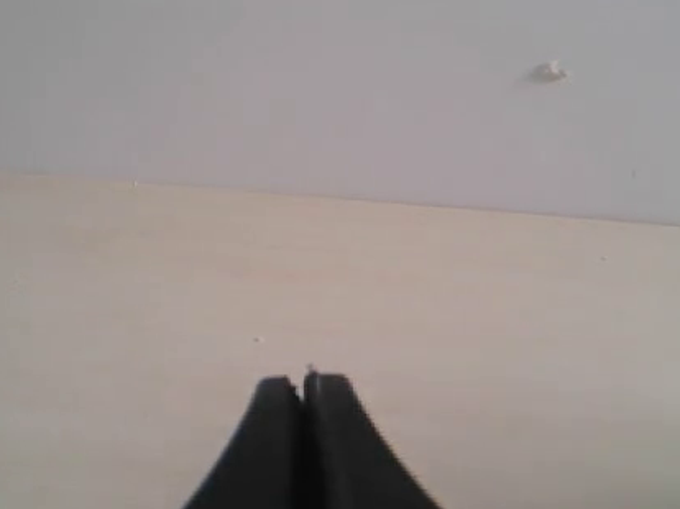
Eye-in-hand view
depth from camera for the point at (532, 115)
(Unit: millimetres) I'd say 657 mm.
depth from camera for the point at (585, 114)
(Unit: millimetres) I'd say 654 mm.
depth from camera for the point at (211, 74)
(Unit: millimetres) I'd say 644 mm.
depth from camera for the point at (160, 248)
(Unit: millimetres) I'd say 606 mm.
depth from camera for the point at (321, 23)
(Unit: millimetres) I'd say 618 mm.
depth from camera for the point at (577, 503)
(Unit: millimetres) I'd say 414 mm.
